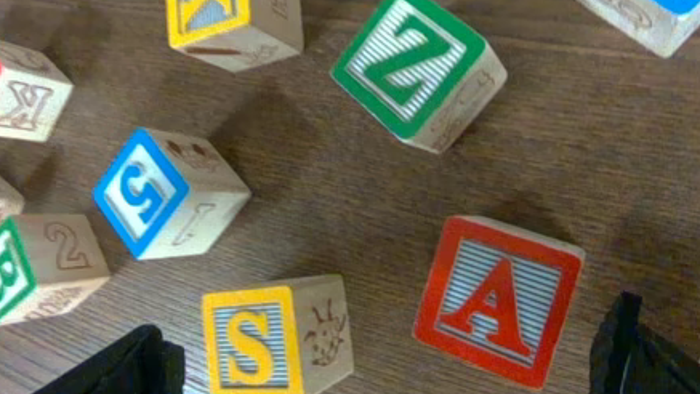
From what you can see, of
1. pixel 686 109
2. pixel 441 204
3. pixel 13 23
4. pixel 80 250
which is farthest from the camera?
pixel 13 23

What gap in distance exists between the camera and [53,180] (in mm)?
225

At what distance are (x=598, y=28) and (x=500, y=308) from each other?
0.263ft

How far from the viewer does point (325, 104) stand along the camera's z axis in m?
0.17

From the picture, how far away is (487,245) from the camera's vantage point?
117 millimetres

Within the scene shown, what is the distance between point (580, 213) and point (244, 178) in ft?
0.36

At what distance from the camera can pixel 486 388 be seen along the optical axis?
146 millimetres

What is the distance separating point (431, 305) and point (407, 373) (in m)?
0.04

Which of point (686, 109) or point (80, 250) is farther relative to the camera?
point (80, 250)

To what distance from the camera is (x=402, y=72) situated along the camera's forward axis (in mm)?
127

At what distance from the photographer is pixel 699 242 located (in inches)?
4.92

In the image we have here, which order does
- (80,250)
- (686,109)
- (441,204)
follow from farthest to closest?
(80,250), (441,204), (686,109)

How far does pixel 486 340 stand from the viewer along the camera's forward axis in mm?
116

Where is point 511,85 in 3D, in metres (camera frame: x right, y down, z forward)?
(0.046, -0.032, 0.145)

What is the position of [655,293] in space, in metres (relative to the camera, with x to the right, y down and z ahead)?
(0.076, 0.024, 0.129)

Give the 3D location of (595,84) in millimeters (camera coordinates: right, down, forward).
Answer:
(65, -30, 136)

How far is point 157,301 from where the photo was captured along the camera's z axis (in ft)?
0.65

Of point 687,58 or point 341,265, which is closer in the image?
point 687,58

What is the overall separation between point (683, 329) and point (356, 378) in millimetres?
90

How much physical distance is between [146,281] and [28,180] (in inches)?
3.28

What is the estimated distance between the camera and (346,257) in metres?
0.17

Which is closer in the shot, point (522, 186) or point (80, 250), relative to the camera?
point (522, 186)
